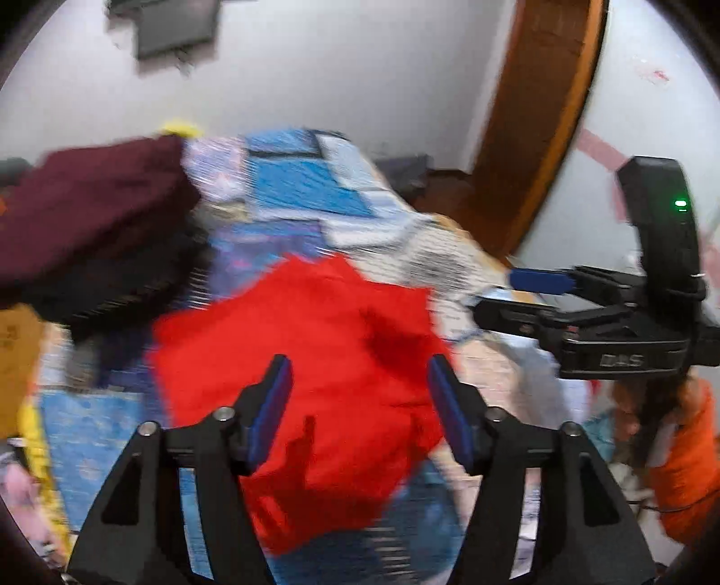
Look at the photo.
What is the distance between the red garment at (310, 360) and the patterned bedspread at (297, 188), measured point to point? 49.2 cm
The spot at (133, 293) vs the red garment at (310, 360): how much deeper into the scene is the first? 4.5 cm
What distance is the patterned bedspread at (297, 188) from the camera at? 60.4 cm
